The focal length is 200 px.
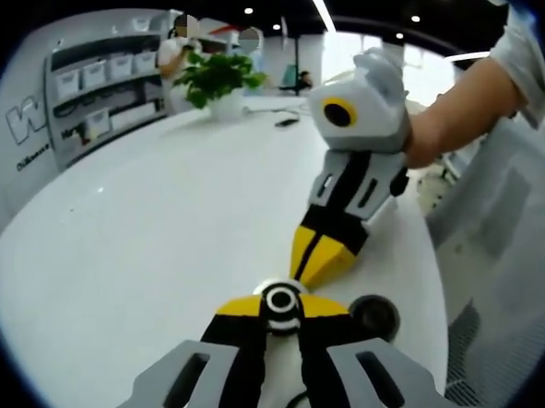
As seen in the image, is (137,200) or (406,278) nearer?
(406,278)

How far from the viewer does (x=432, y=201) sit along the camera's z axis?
4.969ft

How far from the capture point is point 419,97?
3226 mm

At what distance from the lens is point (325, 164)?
17.9 cm

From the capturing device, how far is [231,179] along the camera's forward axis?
0.975ft

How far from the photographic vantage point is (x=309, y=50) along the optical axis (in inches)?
144.99

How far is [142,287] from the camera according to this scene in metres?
0.140

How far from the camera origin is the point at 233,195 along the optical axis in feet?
0.851

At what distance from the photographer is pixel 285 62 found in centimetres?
373.9

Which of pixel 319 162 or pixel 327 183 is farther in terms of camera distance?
pixel 319 162

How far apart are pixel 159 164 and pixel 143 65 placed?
2.086 m

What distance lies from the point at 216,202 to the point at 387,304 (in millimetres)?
221

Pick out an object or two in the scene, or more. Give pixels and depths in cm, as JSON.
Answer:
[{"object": "small wheel", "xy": [281, 301], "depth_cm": 12.3}, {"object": "plant", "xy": [218, 75], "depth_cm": 57.5}]

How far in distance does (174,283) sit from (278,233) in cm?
11.4

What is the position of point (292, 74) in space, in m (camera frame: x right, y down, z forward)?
(0.192, -1.285, 1.623)

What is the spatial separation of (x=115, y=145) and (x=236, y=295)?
36.04 inches

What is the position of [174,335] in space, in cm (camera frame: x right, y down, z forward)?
(-7.4, 9.8, 10.9)

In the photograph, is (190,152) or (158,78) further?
(158,78)
